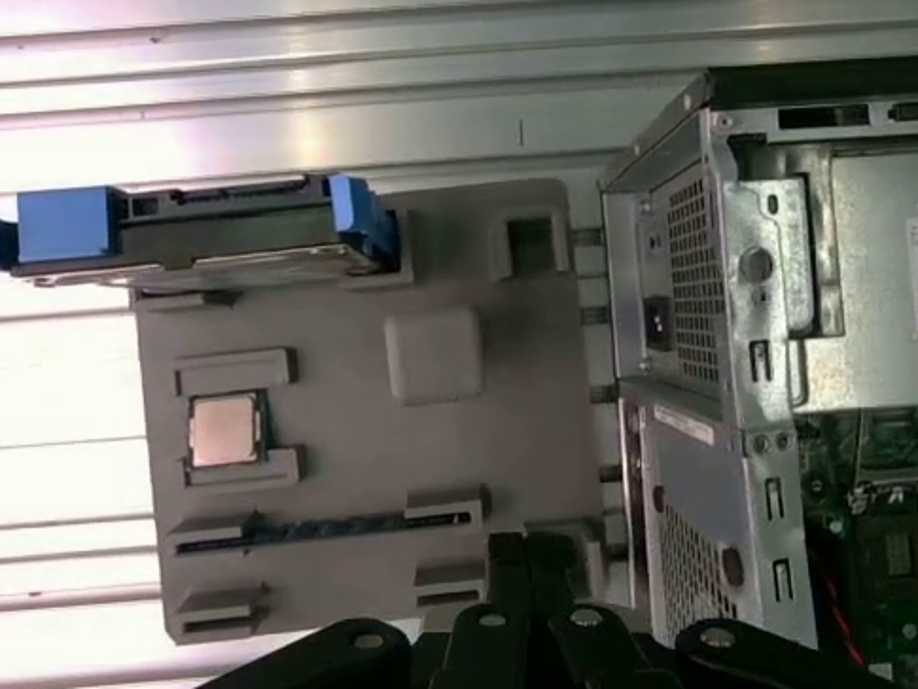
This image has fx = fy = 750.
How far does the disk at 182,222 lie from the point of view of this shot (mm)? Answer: 222mm
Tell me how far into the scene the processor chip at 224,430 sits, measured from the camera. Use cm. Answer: 35.5cm
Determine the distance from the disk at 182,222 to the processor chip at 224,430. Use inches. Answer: 6.4in
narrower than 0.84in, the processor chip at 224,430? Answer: no
